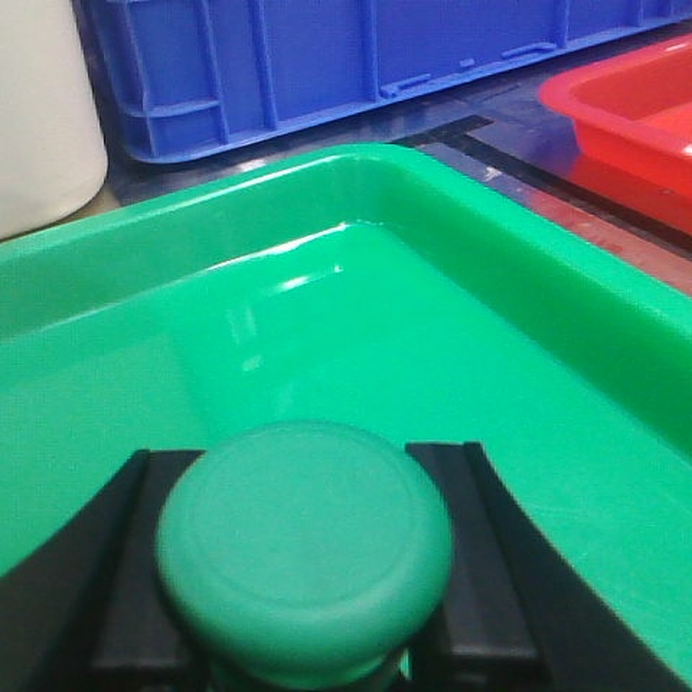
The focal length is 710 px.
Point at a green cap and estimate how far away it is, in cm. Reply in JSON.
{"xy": [304, 544], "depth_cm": 8.5}
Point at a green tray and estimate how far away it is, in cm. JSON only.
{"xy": [338, 302], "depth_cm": 27.0}
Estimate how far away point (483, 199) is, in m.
0.263
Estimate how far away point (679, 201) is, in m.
0.297
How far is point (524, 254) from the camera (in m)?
0.239
